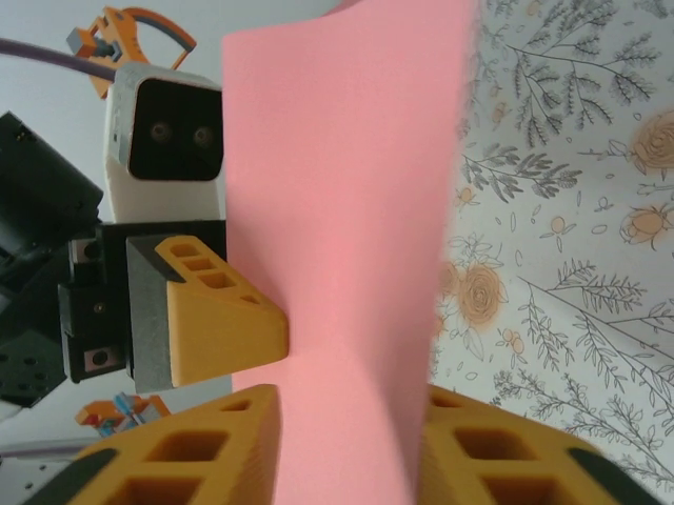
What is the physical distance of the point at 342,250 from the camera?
99 millimetres

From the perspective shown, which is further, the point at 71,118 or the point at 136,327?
the point at 71,118

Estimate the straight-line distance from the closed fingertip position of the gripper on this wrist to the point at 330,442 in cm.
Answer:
2.6

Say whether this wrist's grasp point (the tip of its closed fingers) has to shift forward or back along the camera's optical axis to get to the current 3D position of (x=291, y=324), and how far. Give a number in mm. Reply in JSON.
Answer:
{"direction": "forward", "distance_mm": 34}

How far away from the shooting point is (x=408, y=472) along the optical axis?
3.19 inches

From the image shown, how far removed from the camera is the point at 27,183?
0.197 metres

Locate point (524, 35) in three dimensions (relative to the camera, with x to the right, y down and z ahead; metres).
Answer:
(0.125, -0.145, 0.276)

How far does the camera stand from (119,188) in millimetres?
169

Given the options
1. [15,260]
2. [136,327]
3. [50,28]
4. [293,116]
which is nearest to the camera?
[293,116]

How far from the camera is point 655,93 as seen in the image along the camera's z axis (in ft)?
0.637

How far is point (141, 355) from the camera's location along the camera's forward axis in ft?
0.476

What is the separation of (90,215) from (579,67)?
0.282 meters

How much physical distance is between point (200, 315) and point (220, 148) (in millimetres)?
89

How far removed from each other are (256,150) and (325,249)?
4.6cm

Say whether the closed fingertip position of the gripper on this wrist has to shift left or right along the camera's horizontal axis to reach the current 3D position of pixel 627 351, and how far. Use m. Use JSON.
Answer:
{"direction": "right", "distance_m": 0.136}

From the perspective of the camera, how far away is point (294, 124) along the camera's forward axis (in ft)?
0.365

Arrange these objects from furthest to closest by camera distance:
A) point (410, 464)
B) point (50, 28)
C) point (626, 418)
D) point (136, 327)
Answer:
point (50, 28)
point (626, 418)
point (136, 327)
point (410, 464)

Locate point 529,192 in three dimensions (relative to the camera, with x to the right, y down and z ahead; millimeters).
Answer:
(120, -38, 260)

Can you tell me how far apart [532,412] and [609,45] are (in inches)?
8.17

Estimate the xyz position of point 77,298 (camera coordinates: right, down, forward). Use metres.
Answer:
(-0.100, 0.018, 0.158)

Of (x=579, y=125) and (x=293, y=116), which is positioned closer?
(x=293, y=116)

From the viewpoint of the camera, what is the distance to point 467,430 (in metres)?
0.072

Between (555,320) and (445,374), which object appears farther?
(445,374)

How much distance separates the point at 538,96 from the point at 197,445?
27.5 centimetres

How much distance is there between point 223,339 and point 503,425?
8.5cm

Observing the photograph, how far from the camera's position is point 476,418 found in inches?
2.89

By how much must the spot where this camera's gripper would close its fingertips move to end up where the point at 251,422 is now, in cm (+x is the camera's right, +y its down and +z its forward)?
(-1.6, -0.4, -2.1)
